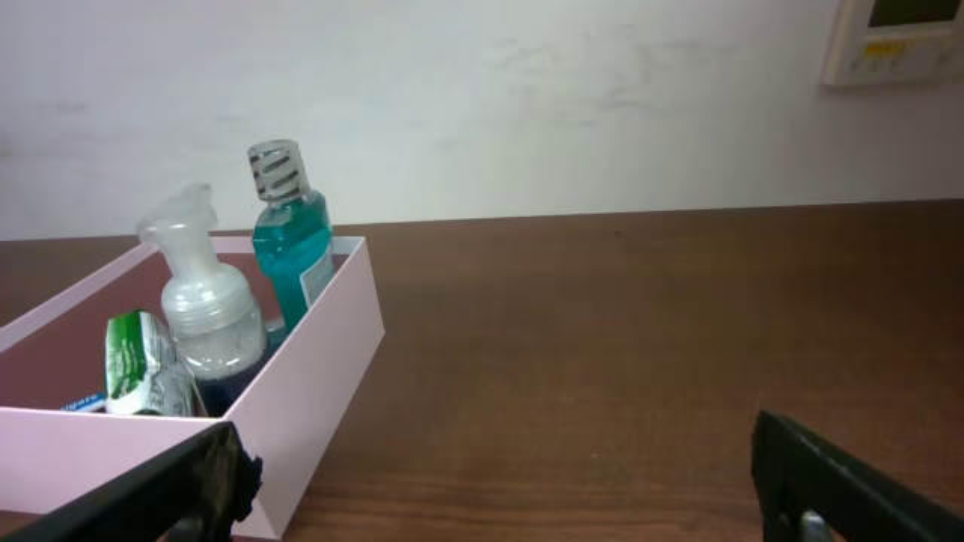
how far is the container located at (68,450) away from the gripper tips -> It's 25.4 cm.
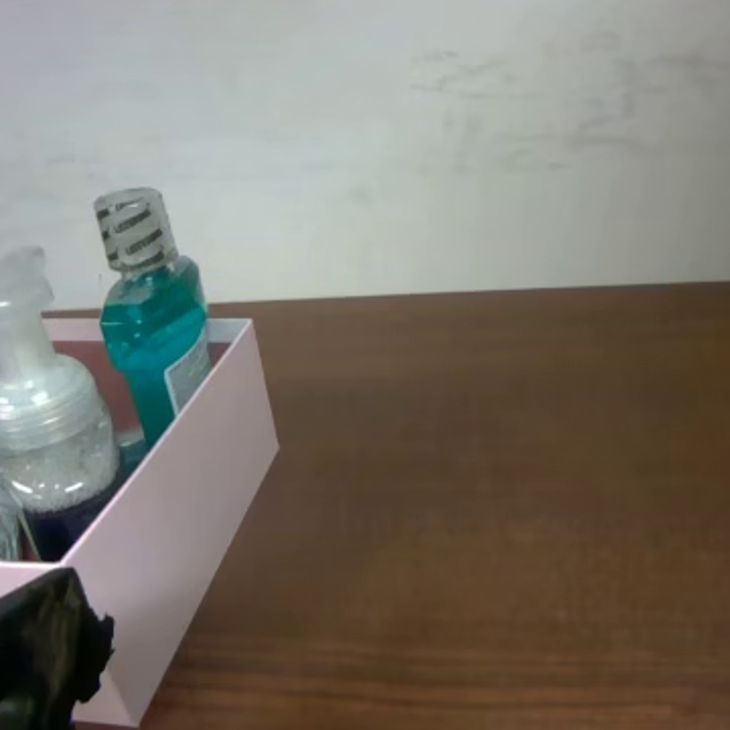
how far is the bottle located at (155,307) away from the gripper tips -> It's 25.5 cm.
